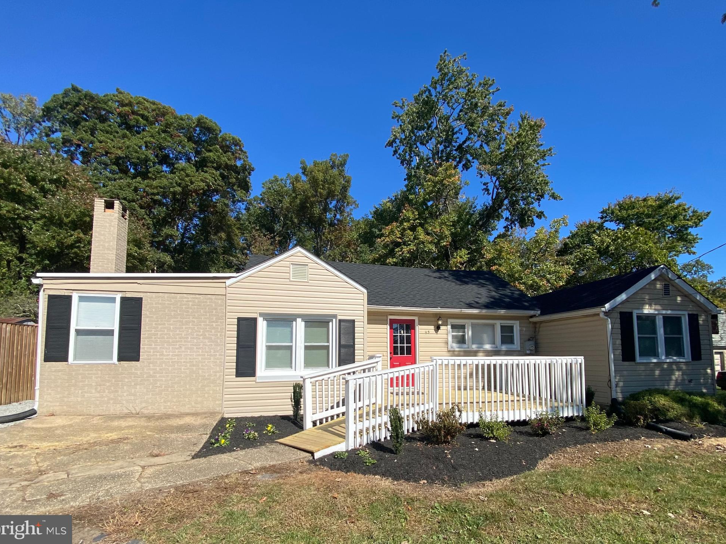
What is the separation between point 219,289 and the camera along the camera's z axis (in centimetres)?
977

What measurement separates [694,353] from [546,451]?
7.56 metres

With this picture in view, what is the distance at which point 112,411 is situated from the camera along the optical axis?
897 cm

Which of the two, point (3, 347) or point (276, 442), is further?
point (3, 347)

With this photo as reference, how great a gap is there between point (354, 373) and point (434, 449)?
10.0 ft

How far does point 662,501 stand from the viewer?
200 inches

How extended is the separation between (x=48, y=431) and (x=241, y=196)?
22286 millimetres

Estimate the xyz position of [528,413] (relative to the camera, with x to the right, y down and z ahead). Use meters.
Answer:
(3.44, 2.95, 8.77)

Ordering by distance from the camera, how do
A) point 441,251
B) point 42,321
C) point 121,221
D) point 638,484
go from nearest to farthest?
point 638,484 < point 42,321 < point 121,221 < point 441,251

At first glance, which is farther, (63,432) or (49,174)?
(49,174)

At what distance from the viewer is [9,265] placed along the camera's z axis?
17.5 m

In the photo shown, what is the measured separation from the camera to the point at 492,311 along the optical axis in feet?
42.9

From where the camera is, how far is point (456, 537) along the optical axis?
13.3 ft

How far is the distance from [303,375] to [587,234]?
2346cm

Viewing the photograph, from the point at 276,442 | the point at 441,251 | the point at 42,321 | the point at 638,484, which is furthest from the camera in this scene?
the point at 441,251

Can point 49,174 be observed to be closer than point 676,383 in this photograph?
No

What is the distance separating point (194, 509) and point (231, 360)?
200 inches

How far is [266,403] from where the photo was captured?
9578 millimetres

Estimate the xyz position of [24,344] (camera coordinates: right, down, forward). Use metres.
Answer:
(-8.69, 1.85, 10.85)

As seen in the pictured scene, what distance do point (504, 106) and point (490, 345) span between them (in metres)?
20.7

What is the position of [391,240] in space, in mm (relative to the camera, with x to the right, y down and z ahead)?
(1633, -1808, 24057)

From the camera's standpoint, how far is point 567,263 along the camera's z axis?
75.0 ft

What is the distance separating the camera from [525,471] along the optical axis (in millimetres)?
6095
